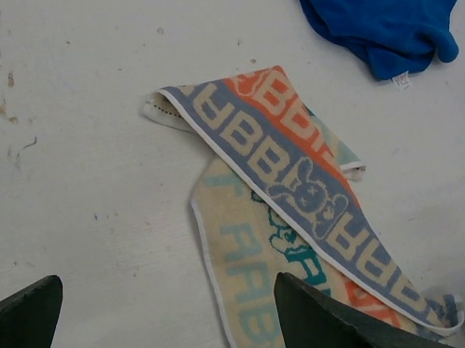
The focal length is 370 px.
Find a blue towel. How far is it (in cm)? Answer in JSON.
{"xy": [395, 31], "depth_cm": 41.6}
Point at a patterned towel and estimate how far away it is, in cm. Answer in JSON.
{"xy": [274, 203], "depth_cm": 37.3}
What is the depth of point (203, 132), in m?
0.36
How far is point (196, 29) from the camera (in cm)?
40.1
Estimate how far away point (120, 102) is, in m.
0.36
